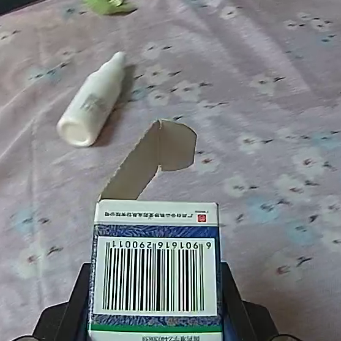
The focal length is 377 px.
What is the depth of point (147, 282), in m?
0.090
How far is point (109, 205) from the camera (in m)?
0.099
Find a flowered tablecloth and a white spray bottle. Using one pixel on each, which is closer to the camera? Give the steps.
Flowered tablecloth: pixel (281, 64), depth ~ 30.8 cm
White spray bottle: pixel (94, 103), depth ~ 27.1 cm
Comparison: 27.1 < 30.8
Closer: white spray bottle
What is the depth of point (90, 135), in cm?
26.5
